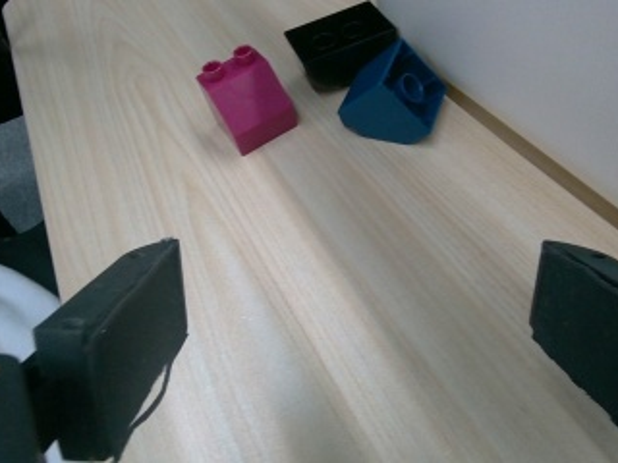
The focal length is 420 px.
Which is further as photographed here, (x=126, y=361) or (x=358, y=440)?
(x=358, y=440)

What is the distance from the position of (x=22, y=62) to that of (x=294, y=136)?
223 mm

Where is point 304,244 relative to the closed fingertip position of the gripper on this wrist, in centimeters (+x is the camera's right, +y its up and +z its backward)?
(-1.4, 0.1, -5.6)

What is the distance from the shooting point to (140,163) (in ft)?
0.698

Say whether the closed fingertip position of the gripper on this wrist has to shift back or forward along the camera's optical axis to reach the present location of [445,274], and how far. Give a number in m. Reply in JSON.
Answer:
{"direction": "forward", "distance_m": 0.037}

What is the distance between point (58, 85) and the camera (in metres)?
0.267

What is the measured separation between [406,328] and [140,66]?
22.8cm

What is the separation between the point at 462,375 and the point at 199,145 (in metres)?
0.158

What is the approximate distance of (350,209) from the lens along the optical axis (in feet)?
0.567

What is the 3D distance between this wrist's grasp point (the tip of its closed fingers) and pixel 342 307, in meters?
0.043

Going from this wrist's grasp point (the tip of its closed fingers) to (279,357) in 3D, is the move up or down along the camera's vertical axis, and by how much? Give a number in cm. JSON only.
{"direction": "down", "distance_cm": 3.7}

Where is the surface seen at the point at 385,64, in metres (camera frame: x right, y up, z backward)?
(0.032, 0.069, -0.173)

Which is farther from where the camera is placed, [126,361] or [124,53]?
[124,53]

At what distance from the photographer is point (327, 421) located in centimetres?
13.0

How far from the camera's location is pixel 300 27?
21.0cm

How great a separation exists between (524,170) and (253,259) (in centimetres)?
11.5

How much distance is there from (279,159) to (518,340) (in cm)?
12.4

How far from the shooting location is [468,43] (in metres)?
0.164

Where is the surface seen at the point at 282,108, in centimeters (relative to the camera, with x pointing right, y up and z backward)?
(-1.2, 5.7, -19.5)

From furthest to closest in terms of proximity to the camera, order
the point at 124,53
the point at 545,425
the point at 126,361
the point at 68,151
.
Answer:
the point at 124,53 > the point at 68,151 > the point at 545,425 > the point at 126,361

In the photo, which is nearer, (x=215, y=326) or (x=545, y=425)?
(x=545, y=425)

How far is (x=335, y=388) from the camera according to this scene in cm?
13.5

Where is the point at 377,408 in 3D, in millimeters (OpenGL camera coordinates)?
(21, -55, -130)

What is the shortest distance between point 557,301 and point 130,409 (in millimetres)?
78

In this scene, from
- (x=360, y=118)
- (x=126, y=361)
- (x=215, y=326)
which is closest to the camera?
(x=126, y=361)

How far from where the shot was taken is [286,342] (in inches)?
5.78

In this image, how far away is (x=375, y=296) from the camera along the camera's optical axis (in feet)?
0.492
